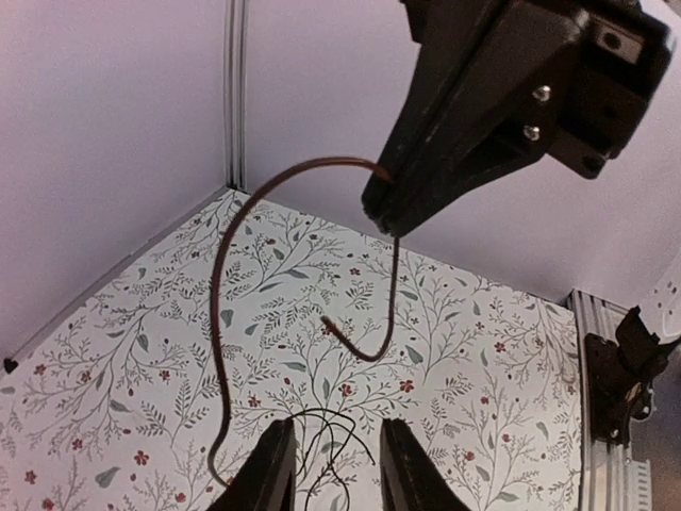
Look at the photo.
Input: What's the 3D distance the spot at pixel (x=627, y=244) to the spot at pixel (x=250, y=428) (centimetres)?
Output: Straight line: 66.5 centimetres.
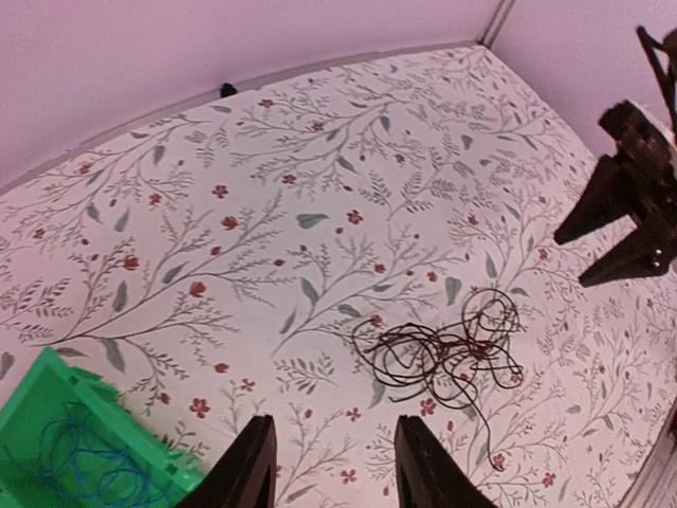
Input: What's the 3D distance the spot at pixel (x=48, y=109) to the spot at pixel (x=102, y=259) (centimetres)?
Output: Straight line: 20.2 centimetres.
